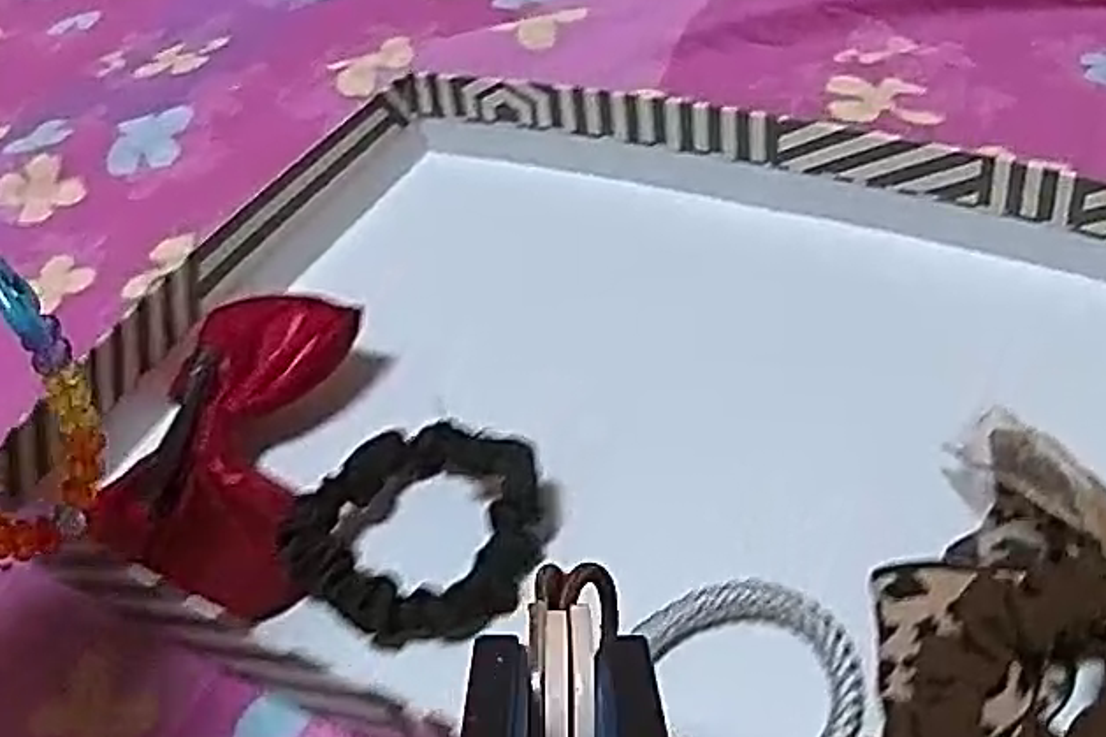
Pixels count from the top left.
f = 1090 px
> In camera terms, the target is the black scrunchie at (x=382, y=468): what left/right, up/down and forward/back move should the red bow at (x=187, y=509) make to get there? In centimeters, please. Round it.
Right: 5 cm, then up: 1 cm, then forward: 1 cm.
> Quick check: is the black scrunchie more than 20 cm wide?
No.
